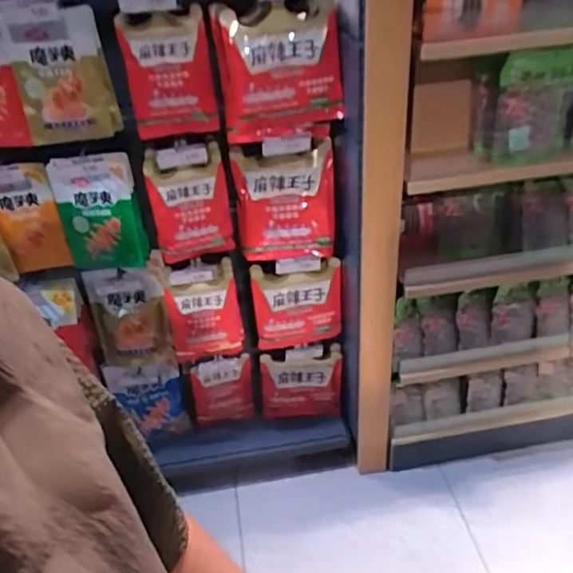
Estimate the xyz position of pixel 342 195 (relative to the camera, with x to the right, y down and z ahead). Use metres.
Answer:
(0.140, -0.226, 1.456)

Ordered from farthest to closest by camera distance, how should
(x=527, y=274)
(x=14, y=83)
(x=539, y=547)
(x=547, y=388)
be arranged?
(x=547, y=388)
(x=539, y=547)
(x=527, y=274)
(x=14, y=83)

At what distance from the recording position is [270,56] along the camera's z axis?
1323 mm

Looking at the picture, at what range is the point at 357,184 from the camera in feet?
4.540

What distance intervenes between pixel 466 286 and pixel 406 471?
650 millimetres

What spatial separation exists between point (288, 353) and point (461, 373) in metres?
0.490

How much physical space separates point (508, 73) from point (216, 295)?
2.844 ft

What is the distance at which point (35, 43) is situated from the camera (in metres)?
1.214

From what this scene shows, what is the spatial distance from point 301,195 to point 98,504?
124.6 centimetres

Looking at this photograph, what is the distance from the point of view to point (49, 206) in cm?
137.4

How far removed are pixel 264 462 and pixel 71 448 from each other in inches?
63.45

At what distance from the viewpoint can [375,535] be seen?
1616 mm

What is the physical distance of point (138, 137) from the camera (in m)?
1.380

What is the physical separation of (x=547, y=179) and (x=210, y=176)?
2.695 feet

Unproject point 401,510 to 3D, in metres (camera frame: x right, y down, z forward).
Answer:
(0.328, 0.642, 1.673)

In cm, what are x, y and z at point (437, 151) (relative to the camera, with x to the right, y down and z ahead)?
(39.2, -35.0, 151.1)

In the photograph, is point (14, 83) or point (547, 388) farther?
point (547, 388)

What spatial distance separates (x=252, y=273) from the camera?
158.5cm

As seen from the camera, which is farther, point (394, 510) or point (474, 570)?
point (394, 510)

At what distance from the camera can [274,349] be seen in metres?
1.669

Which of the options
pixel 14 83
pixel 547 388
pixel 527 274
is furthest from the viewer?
pixel 547 388

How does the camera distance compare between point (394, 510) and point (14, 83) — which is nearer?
point (14, 83)

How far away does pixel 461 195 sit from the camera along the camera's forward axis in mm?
1470
